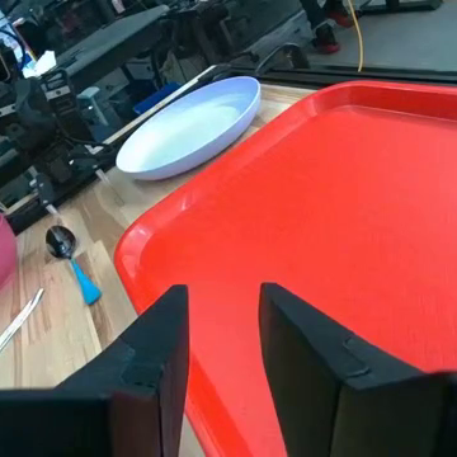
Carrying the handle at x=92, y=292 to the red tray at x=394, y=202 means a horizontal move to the right in the frame.
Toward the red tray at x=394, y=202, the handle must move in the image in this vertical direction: up.
